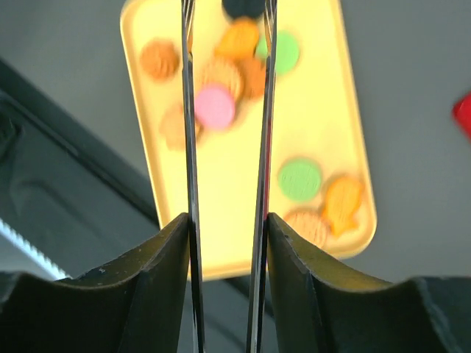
Left or right: which way does the tan cookie near (172, 123) travel to reach the orange cookie near (306, 222) in this shot?
right
As the image shows it, is the pink cookie near (215, 104) left or right of the orange cookie near (306, 222)?
left
Can you say whether moving the gripper left would take it toward the yellow tray near (316, 118)?
no
